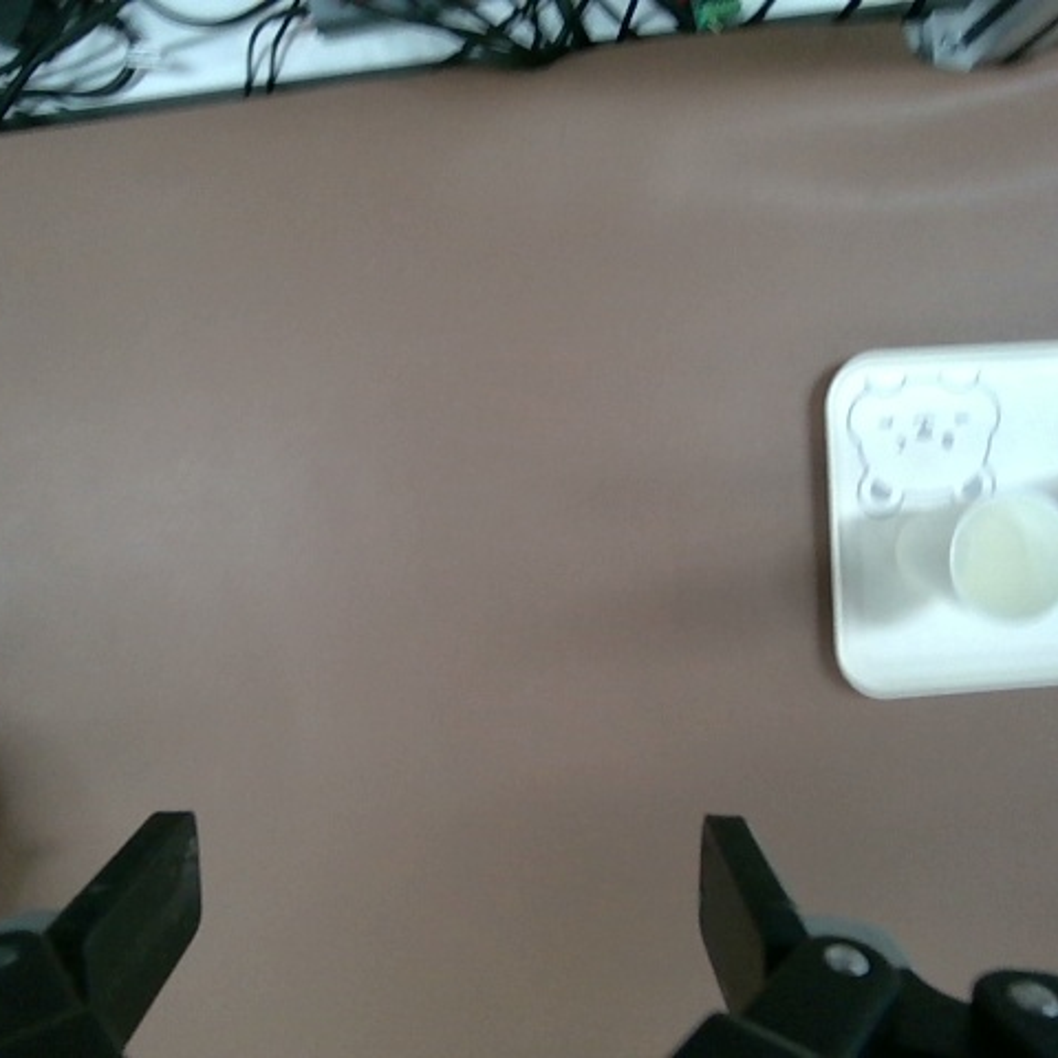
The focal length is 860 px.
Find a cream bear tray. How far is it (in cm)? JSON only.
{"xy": [940, 430], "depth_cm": 55.9}
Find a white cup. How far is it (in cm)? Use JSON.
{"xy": [1003, 556], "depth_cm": 52.2}
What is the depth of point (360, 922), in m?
0.56
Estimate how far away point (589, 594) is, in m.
0.56
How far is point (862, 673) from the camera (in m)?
0.56
